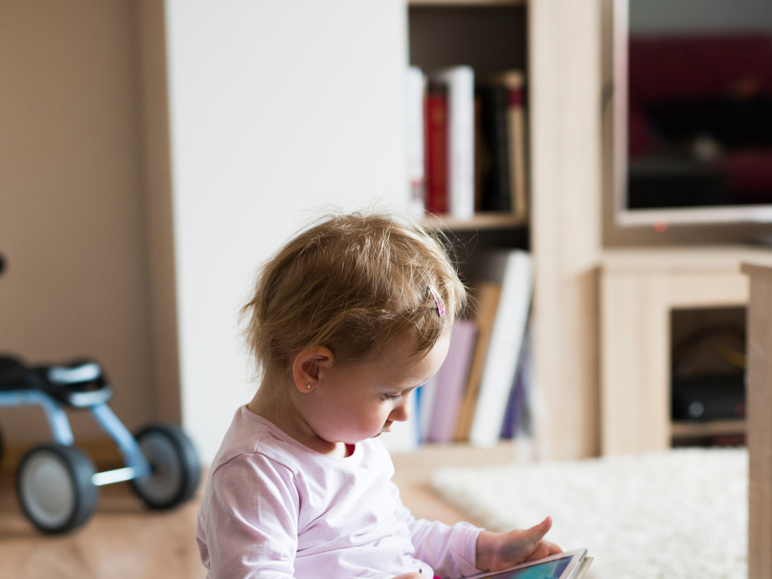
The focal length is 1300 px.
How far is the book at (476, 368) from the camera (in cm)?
278.5
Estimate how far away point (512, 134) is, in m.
2.764
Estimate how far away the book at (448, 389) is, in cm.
277.7
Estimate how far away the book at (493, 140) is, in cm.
276.4
